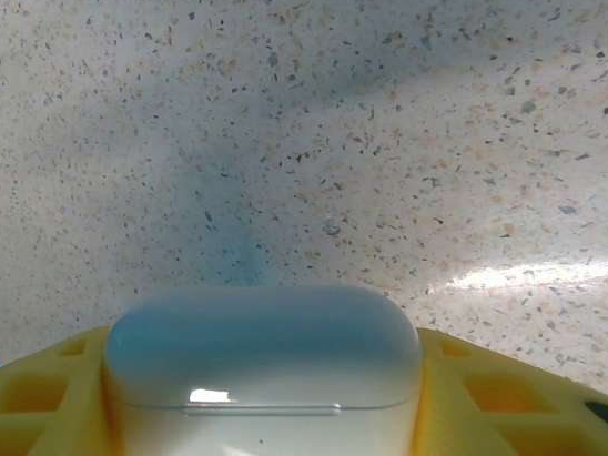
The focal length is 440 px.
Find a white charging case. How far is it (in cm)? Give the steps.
Position in the image: (222, 372)
Edges: (105, 371), (421, 371)
Size in pixels = 421 - 105 = 316 px
Real size ≈ 5.2 cm
Distance from the camera = focal length × real size / size in pixels = 440 × 5.2 / 316 = 7.2 cm
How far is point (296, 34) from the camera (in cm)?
15.4
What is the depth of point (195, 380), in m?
0.068
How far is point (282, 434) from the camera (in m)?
0.070
